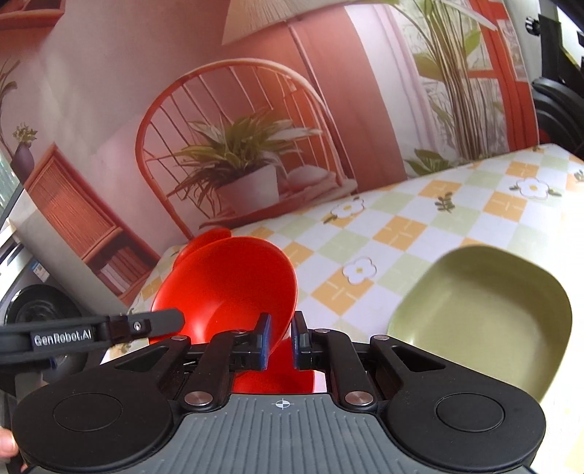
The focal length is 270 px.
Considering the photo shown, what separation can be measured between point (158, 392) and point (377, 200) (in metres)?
0.42

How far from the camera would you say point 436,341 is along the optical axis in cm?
20.0

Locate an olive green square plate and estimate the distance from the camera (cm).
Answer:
[485,313], 18.8 cm

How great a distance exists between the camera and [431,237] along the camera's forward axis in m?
0.30

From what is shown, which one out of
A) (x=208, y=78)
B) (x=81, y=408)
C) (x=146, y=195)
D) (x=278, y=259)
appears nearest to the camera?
(x=81, y=408)

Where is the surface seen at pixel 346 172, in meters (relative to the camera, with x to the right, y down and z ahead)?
(0.142, -0.174, 0.549)

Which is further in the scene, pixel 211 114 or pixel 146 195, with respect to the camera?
pixel 146 195

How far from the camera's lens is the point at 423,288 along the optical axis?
0.21 metres

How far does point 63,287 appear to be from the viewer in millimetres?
1116

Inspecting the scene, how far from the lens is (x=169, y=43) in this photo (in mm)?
348

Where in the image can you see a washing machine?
(32, 309)

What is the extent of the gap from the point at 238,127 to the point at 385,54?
320 millimetres

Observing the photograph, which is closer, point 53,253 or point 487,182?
point 487,182

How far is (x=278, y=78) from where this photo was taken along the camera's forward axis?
41.7 centimetres

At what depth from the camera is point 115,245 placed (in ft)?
2.14

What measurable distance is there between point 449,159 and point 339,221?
32.7 cm

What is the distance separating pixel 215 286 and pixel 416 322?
0.564 feet

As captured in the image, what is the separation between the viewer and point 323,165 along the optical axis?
1.786ft

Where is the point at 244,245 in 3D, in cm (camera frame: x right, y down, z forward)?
(-2.4, -0.7, 18.9)
